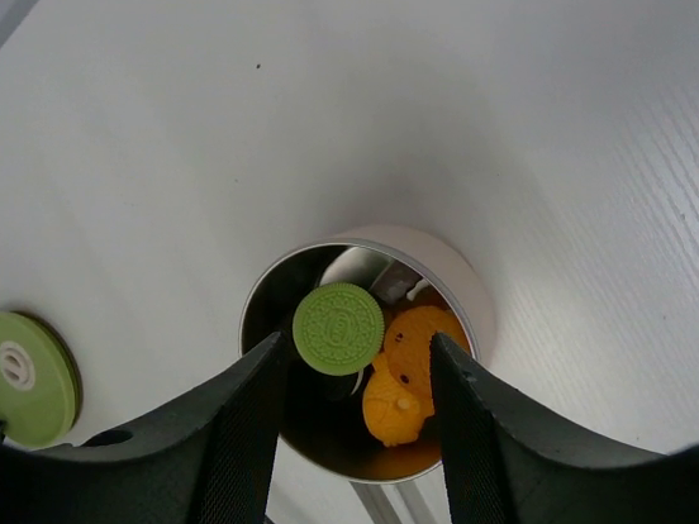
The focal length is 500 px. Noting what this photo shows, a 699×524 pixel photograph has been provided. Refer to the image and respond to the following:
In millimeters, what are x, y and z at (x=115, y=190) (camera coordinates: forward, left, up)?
(337, 156, 48)

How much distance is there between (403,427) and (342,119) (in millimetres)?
161

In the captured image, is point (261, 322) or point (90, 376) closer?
point (261, 322)

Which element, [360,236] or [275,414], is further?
[360,236]

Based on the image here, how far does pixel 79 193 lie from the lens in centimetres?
35.1

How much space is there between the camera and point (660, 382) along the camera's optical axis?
228 mm

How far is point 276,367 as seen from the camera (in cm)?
12.7

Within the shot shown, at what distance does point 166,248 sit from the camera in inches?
13.02

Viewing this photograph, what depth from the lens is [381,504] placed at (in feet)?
1.002

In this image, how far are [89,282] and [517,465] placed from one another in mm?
369

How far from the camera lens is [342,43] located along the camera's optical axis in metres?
0.256

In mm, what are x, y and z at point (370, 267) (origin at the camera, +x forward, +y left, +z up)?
(266, -11, -3)

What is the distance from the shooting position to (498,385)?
0.334ft

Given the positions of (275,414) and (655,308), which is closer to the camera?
(275,414)

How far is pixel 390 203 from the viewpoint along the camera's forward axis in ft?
0.864

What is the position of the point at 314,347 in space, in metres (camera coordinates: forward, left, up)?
(0.238, 0.016, -0.041)

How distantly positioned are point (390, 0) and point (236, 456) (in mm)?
227

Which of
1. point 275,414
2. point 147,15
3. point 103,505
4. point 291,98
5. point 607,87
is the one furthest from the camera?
point 147,15

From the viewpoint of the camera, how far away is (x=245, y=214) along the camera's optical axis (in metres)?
0.301

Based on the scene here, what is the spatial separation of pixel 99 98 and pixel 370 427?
0.267 meters

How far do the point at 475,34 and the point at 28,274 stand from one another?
366mm

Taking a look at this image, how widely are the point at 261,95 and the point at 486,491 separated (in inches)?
9.84

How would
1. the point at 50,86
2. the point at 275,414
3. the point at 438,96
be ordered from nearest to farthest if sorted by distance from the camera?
the point at 275,414 → the point at 438,96 → the point at 50,86
